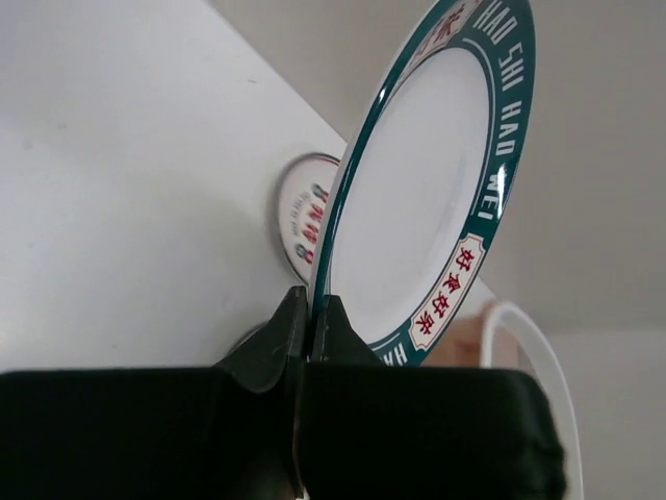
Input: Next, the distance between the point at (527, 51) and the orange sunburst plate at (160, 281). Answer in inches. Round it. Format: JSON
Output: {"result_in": null}
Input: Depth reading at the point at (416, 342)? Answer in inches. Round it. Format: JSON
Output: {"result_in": 10}
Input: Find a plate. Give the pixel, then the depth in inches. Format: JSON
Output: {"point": [427, 198], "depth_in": 9}
